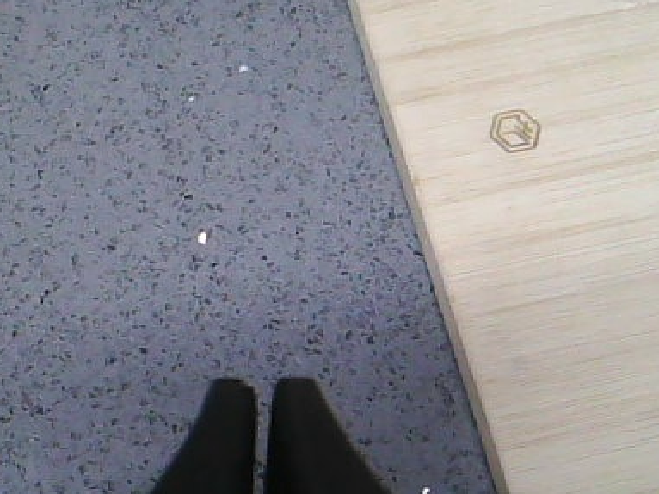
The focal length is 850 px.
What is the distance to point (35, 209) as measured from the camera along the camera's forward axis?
307 mm

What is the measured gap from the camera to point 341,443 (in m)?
0.095

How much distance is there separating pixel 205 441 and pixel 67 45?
0.273m

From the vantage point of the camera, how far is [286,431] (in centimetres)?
9.7

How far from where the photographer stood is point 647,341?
0.279 metres

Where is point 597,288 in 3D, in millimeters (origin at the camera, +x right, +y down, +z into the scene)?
(86, 13, 284)

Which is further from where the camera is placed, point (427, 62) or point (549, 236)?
point (427, 62)

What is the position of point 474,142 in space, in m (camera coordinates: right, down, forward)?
(0.051, -0.037, 0.301)

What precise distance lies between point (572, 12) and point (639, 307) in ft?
0.371

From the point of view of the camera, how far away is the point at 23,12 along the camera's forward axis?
0.336 meters

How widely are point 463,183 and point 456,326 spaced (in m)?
0.050

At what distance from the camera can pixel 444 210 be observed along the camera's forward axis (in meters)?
0.292

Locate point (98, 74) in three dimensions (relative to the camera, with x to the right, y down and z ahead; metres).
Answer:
(-0.091, -0.068, 0.327)

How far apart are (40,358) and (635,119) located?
0.732 feet

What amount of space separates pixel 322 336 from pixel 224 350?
3.4 cm

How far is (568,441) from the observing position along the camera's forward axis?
0.879 ft

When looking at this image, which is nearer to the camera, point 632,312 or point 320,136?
point 632,312

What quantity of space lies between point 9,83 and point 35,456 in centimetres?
14.4

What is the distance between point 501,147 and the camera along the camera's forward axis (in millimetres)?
301

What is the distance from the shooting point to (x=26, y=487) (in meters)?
0.274

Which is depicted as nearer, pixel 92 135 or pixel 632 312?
pixel 632 312
